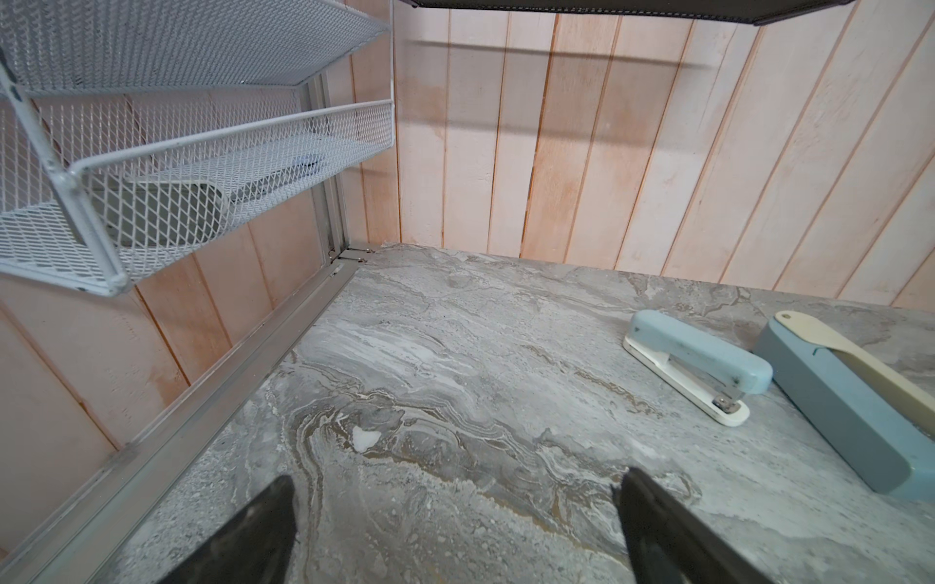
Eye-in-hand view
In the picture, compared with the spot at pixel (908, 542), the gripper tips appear higher.
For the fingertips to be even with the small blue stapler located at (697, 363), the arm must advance 14.7 centimetres.
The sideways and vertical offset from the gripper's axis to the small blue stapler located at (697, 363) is 18.9 centimetres right and 7.2 centimetres down.
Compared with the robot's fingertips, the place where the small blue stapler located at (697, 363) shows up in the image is higher.
